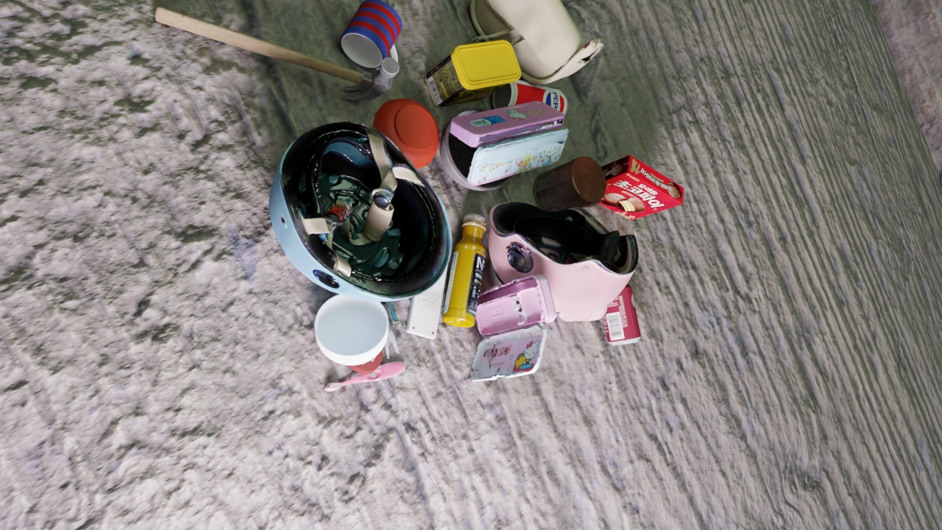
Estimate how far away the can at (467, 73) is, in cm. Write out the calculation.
Opposite edges: (427, 88), (516, 56)
Real span ~ 16.2 cm
Span in pixels = sqrt((516 - 427)**2 + (88 - 56)**2) = 95 px
Focal length ~ 680 px
Depth = focal length * real span / span in pixels = 680 * 16.2 / 95 = 116.0 cm
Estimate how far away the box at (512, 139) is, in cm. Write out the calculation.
Opposite edges: (442, 153), (568, 133)
Real span ~ 21.5 cm
Span in pixels = sqrt((568 - 442)**2 + (153 - 133)**2) = 128 px
Depth = focal length * real span / span in pixels = 680 * 21.5 / 128 = 114.2 cm
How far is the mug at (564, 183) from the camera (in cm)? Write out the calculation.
Opposite edges: (533, 183), (606, 183)
Real span ~ 13.5 cm
Span in pixels = 606 - 533 = 73 px
Depth = focal length * real span / span in pixels = 680 * 13.5 / 73 = 125.8 cm
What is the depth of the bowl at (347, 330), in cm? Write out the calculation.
Opposite edges: (314, 330), (388, 330)
Real span ~ 10.6 cm
Span in pixels = 388 - 314 = 74 px
Depth = focal length * real span / span in pixels = 680 * 10.6 / 74 = 97.4 cm
